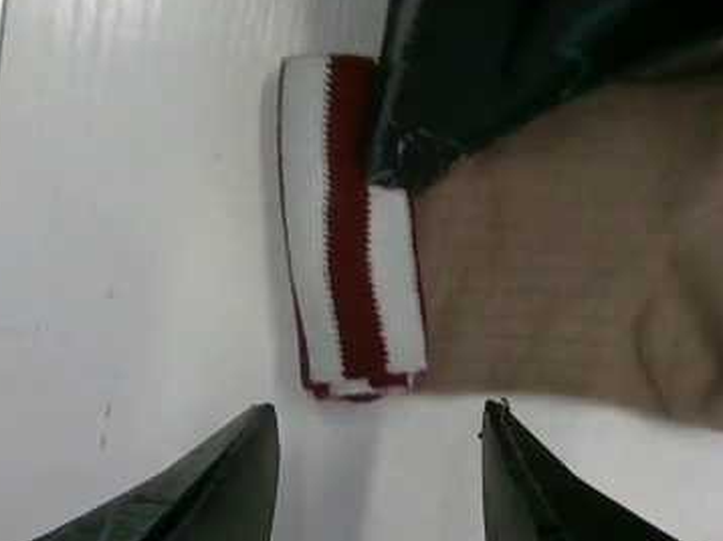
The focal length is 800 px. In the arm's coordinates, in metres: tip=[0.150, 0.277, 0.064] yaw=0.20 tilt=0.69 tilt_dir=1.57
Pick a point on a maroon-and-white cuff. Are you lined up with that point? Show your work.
Maroon-and-white cuff: pixel (350, 229)
Spot straight below the gripper: (356, 372)
Gap right in the image ≈ 0.000 m
Gap up in the image ≈ 0.034 m
Image right, in the arm's axes = (cos(yaw), sin(yaw)) = (cos(0.20), sin(0.20)) = (0.980, 0.199)
Image up, in the arm's axes = (-sin(yaw), cos(yaw)) = (-0.199, 0.980)
Move = gap right · image right + gap up · image up = 0.000 · (0.980, 0.199) + 0.034 · (-0.199, 0.980) = (-0.007, 0.033) m
Target = tip + move = (0.150, 0.277) + (-0.007, 0.033) = (0.143, 0.310) m
Distance to move = √((-0.007)² + 0.033²) = 0.034 m
Lined up (within 0.02 m)? 0.034 ≥ 0.02, so no
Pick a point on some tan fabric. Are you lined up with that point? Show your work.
Tan fabric: pixel (651, 251)
Spot straight below the gripper: (356, 372)
Gap right in the image ≈ 0.080 m
Gap up in the image ≈ 0.026 m
Image right, in the arm's axes = (cos(yaw), sin(yaw)) = (cos(0.20), sin(0.20)) = (0.980, 0.199)
Image up, in the arm's axes = (-sin(yaw), cos(yaw)) = (-0.199, 0.980)
Move = gap right · image right + gap up · image up = 0.080 · (0.980, 0.199) + 0.026 · (-0.199, 0.980) = (0.073, 0.041) m
Target = tip + move = (0.150, 0.277) + (0.073, 0.041) = (0.223, 0.318) m
Distance to move = √(0.073² + 0.041²) = 0.084 m
Lined up (within 0.02 m)? 0.084 ≥ 0.02, so no
